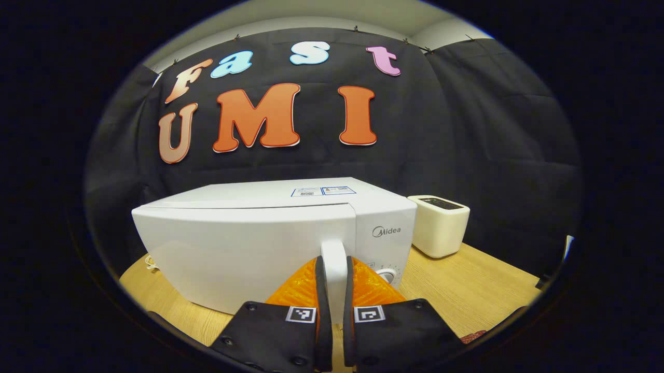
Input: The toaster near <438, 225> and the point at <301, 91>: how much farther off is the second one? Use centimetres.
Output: 21.8
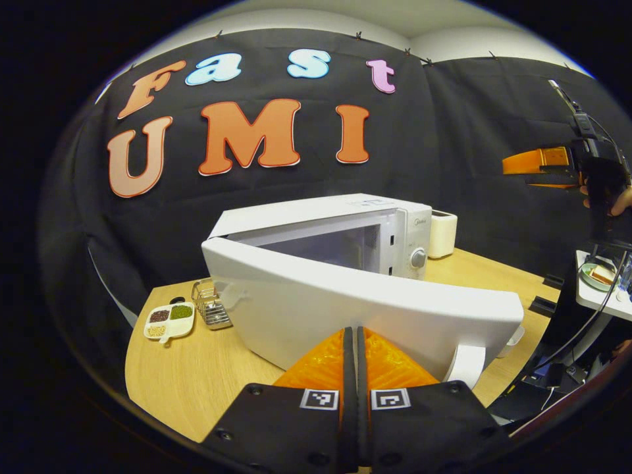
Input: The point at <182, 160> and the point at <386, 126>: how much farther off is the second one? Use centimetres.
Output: 25.7
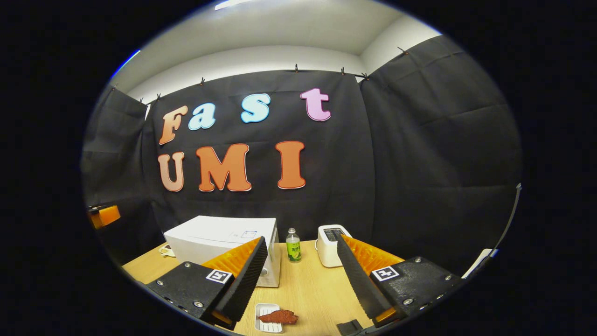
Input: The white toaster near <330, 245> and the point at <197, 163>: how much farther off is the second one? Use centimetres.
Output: 28.5
